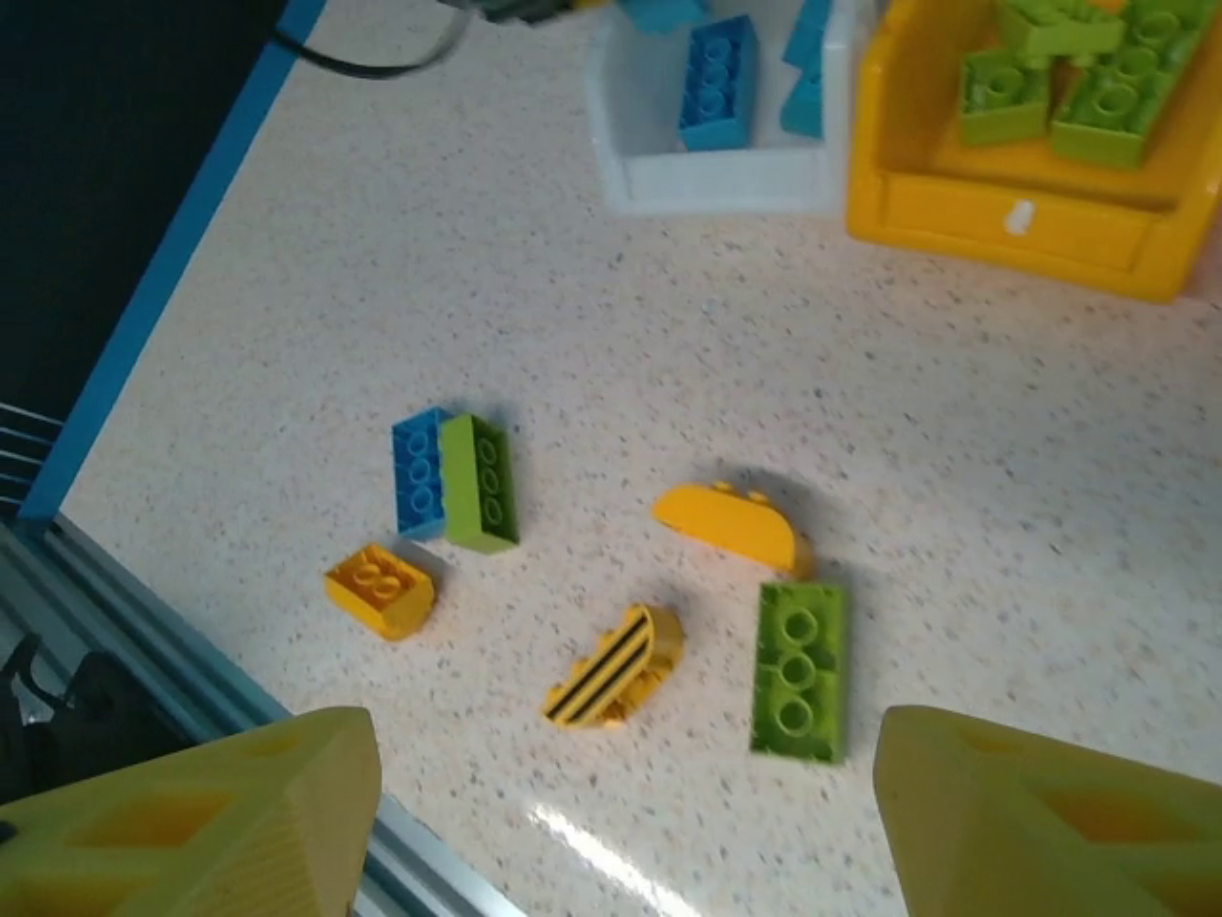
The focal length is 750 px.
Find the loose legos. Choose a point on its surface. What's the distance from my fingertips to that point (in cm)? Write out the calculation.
Where the fingertips would meet: at (624, 744), depth ≈ 9.3 cm
Loose legos: at (724, 526), depth ≈ 29.2 cm
Ahead = object depth − fingertip depth = 29.2 − 9.3 = 19.9 cm
Right of the fingertips ≈ 4.2 cm
Down from the fingertips ≈ -1.1 cm
Straight-line distance = √(ahead² + right² + down²) = √(19.9² + 4.2² + (-1.1)²) = 20.4 cm
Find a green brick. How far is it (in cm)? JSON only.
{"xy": [800, 669], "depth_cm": 27.8}
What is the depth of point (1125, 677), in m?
0.246
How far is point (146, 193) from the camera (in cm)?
62.7
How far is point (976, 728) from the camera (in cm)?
8.2
